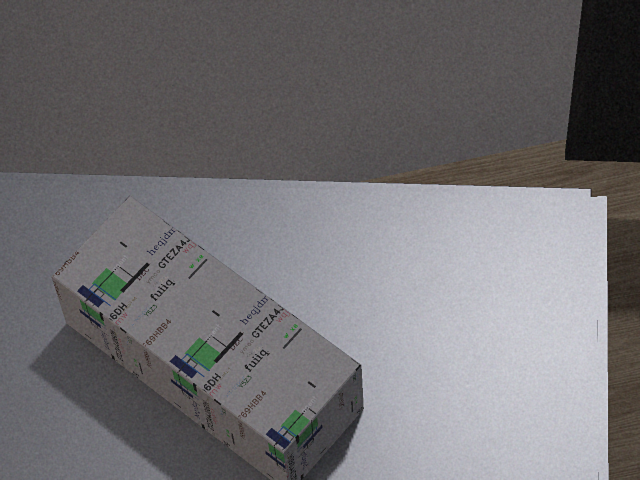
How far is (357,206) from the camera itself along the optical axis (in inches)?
63.03

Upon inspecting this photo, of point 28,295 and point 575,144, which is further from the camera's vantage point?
point 575,144

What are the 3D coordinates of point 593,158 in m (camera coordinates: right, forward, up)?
(0.229, 1.889, 0.068)

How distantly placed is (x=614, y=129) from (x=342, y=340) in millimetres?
401

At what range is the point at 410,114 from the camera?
120.30 inches

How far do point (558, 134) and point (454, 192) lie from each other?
4.728 ft

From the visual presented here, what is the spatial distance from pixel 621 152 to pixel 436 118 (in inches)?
46.54

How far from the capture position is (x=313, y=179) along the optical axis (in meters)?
3.015

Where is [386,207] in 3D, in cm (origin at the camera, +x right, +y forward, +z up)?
(4.7, 160.0, 2.3)

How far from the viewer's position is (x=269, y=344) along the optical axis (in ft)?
4.830

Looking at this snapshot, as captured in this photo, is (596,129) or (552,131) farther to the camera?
(552,131)

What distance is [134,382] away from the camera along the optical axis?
1.544 meters

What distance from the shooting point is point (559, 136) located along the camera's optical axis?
3031mm

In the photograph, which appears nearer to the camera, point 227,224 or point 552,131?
point 227,224

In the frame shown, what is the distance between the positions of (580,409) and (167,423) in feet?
0.916

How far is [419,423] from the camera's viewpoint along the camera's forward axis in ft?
4.993

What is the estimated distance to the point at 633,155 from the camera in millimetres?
1880
